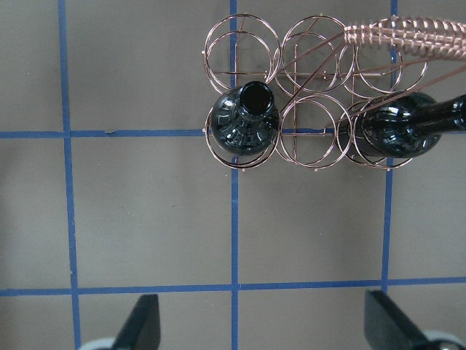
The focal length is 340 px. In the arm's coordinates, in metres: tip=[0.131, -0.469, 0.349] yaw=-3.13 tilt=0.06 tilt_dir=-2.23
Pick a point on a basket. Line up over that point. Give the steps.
Basket: at (314, 50)
Going straight down, the gripper lands at: (235, 202)
Error right in the picture: about 0.121 m
Error up in the picture: about 0.224 m
Picture right, in the arm's axes = (cos(yaw), sin(yaw)) = (cos(-3.13), sin(-3.13)) = (-1.000, -0.012)
Picture up, in the arm's axes = (-sin(yaw), cos(yaw)) = (0.012, -1.000)
Move = error right * picture right + error up * picture up = 0.121 * (-1.000, -0.012) + 0.224 * (0.012, -1.000) = (-0.118, -0.225) m
New position = tip + move = (0.131, -0.469) + (-0.118, -0.225) = (0.013, -0.694) m
Length of the move = sqrt((-0.118)^2 + (-0.225)^2) = 0.254 m
Lined up before the move (within 0.02 m)? 0.254 >= 0.02, so no
